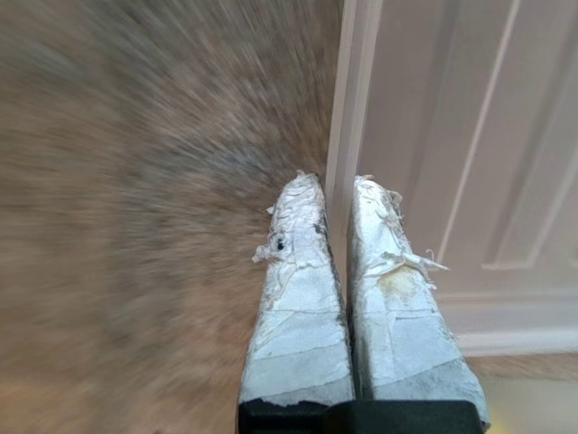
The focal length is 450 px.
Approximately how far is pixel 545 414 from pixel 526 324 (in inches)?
3.03

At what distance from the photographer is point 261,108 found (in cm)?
15.5

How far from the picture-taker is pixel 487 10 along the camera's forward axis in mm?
138

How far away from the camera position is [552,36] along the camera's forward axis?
14.2cm

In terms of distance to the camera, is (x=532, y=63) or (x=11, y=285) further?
(x=11, y=285)

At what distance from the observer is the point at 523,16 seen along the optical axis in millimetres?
139

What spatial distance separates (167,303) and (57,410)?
0.10 metres

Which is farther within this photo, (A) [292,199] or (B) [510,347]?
(B) [510,347]

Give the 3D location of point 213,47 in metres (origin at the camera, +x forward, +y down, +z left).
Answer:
(0.145, -0.055, 0.025)

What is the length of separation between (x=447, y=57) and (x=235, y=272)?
118 millimetres

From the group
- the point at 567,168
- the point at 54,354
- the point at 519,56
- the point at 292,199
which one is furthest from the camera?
the point at 54,354

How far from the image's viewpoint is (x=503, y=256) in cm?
18.5

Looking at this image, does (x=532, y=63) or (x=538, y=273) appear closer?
(x=532, y=63)

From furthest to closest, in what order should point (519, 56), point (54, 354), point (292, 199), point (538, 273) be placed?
point (54, 354) → point (538, 273) → point (519, 56) → point (292, 199)

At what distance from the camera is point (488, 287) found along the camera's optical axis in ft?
0.64

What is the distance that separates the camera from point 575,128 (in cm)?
15.7

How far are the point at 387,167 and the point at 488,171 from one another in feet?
0.13

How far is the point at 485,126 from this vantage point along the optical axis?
15.7cm

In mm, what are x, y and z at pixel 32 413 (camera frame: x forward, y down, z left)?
(243, 108, 141)

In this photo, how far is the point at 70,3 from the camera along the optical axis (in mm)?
138

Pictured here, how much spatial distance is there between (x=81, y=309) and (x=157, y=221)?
0.06 metres

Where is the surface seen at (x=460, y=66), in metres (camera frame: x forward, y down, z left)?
(0.147, -0.050, -0.057)

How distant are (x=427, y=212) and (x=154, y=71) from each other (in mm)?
114
